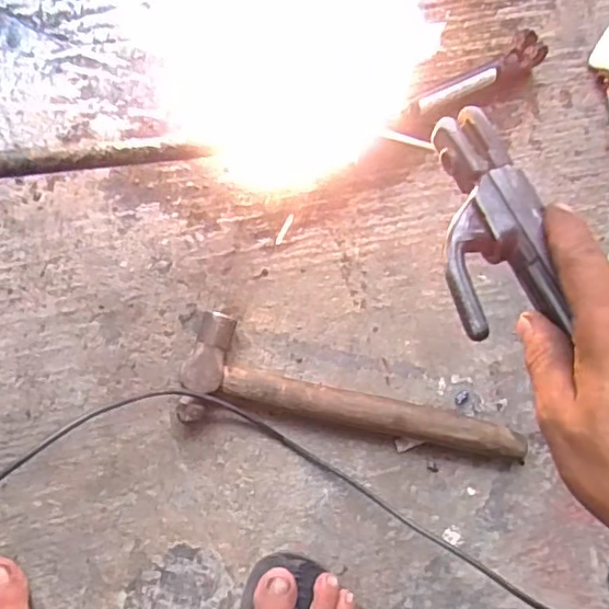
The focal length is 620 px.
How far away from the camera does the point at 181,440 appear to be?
50.0 cm

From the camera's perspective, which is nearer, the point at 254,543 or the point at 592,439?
the point at 592,439

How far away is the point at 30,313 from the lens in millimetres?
489

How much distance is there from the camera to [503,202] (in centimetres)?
31.5

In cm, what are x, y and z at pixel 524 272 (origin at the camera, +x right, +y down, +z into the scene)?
(11.1, -1.6, 31.4)

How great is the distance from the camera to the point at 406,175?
21.28 inches

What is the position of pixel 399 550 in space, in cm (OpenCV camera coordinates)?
(7.9, 20.6, 52.0)

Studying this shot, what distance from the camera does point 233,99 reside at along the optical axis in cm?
53.3

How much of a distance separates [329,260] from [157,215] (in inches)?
5.79

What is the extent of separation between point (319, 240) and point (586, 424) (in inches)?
12.24

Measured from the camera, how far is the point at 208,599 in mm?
491

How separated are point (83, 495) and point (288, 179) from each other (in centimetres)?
30.5

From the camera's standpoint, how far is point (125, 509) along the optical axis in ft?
1.60

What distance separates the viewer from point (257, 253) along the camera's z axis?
0.52m

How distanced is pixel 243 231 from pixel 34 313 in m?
0.18

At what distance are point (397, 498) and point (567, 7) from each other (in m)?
0.48

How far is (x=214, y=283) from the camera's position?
51.2 centimetres

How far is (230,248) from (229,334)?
74 millimetres

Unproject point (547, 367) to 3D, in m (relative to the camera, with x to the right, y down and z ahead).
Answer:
(0.112, 0.029, 0.287)

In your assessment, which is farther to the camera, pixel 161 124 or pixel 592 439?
pixel 161 124

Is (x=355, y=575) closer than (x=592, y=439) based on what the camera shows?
No
